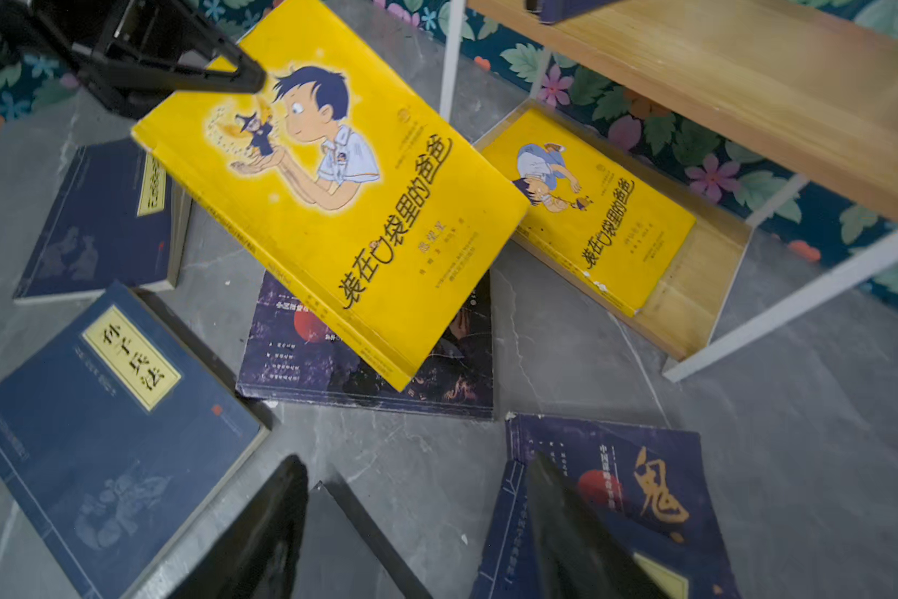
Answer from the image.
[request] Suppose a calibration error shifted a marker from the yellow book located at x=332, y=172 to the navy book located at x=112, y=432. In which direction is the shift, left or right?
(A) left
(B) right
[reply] A
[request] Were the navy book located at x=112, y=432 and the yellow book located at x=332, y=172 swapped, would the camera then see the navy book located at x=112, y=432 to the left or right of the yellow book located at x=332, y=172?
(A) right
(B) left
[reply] A
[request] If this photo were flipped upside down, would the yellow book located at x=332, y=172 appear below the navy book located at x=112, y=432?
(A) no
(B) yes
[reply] B
